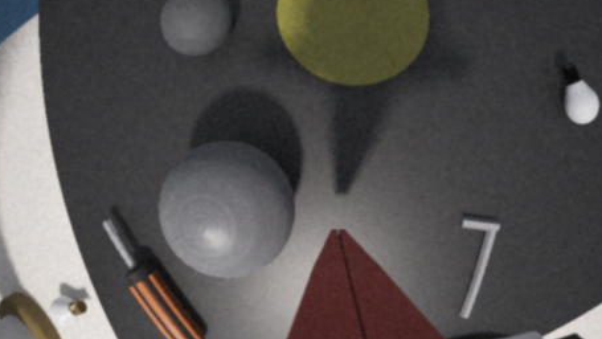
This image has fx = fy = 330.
how much the gripper must go left-right, up-down and front-back for touching the hex key seen at (483, 256)?
Right by 9.3 centimetres; down by 2.4 centimetres; forward by 2.5 centimetres.
how much the gripper must go left-right, up-down and front-back for touching the ball seen at (226, 209)?
Left by 4.5 centimetres; up by 2.1 centimetres; back by 2.8 centimetres.
how much the gripper must go left-right, up-down and front-back for touching the coaster seen at (352, 15)?
Right by 1.0 centimetres; up by 11.7 centimetres; forward by 3.1 centimetres.
how much the gripper must go left-right, up-down and front-back for touching the bulb seen at (66, 310)?
Left by 20.2 centimetres; down by 8.3 centimetres; forward by 2.3 centimetres.
how much the gripper must go left-right, up-down and front-back for touching the screwdriver seen at (158, 298)?
Left by 11.0 centimetres; down by 5.3 centimetres; forward by 2.1 centimetres.
how much the gripper must go left-right, up-down and front-back for touching the bulb seen at (578, 96)?
Right by 15.1 centimetres; up by 7.5 centimetres; forward by 0.9 centimetres.
how far forward must the claw go to be level with pixel (474, 77)
3.1 centimetres.
